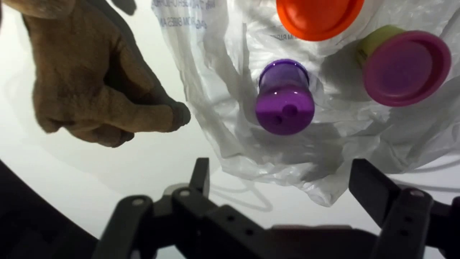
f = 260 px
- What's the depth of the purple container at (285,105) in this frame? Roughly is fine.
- Depth: 20 cm.
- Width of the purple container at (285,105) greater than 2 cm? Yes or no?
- yes
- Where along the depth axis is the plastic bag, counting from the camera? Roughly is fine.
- Close to 22 cm.
